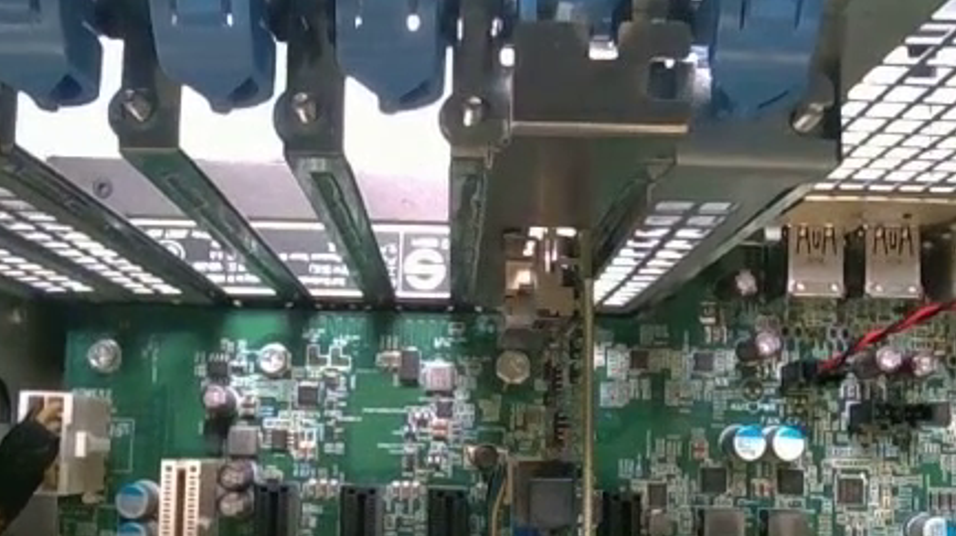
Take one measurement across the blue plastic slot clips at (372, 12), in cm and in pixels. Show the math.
Real size ≈ 1.1 cm
Edge pixels: (335, 13), (439, 12)
Size in the image = √((439 - 335)² + (13 - 12)²) = 104 px
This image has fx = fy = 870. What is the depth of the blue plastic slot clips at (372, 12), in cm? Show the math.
Depth = focal length · real size / size in the image = 870 · 1.1 / 104 = 9.2 cm
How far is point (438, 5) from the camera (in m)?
0.095
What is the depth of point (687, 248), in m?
0.145
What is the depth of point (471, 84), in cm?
10.5
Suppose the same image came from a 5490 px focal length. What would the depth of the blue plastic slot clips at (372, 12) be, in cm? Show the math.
Depth = focal length · real size / size in the image = 5490 · 1.1 / 104 = 58.1 cm
